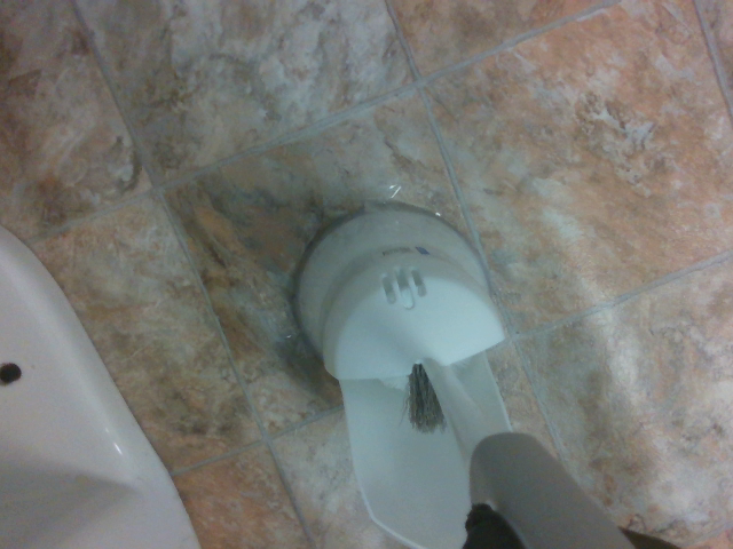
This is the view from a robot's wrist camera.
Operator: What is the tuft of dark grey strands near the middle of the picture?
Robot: It is the bristles of a brush.
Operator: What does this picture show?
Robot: A white toilet brush and its holder are seen from above on a brown and grey tiled floor, with part of a white bathroom fixture at the left.
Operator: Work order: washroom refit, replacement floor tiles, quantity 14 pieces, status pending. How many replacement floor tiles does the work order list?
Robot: 14 pieces
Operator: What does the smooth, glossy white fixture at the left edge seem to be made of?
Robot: It seems to be made of ceramic.
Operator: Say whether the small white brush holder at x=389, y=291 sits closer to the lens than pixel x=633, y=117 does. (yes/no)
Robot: Yes
